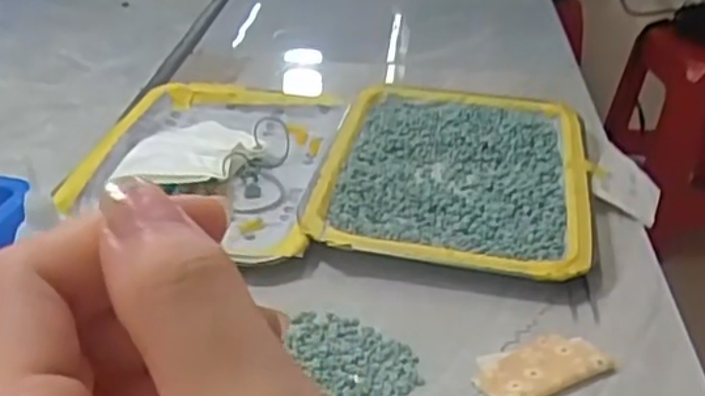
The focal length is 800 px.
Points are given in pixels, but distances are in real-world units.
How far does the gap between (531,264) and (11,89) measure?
542mm

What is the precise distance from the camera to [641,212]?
603 millimetres

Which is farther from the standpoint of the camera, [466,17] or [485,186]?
[466,17]

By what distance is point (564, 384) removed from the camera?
0.429 meters

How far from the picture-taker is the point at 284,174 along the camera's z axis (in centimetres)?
62.6

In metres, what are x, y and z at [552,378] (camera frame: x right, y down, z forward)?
(0.106, 0.096, 0.430)

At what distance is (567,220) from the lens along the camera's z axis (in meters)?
0.556

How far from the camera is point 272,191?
0.600 meters

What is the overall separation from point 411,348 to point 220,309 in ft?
1.145

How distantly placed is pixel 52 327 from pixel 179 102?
0.620 m

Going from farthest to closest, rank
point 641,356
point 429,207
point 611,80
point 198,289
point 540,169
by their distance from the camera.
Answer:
1. point 611,80
2. point 540,169
3. point 429,207
4. point 641,356
5. point 198,289

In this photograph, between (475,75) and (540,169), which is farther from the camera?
(475,75)

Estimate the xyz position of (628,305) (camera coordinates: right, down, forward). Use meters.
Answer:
(0.170, 0.066, 0.499)

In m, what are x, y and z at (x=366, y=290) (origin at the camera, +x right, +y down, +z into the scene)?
(0.009, 0.058, 0.501)

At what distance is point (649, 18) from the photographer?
266.3 centimetres

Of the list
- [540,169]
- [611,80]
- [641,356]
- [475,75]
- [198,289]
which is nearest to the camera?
[198,289]

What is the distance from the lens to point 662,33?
248.5 centimetres

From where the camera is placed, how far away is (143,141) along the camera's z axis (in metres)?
0.638

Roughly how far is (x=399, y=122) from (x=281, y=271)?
23.6cm

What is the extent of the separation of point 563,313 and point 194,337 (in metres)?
0.410

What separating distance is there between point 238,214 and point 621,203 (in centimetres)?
28.5

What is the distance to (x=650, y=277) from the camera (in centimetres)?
53.2

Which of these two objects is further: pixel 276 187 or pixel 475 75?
pixel 475 75
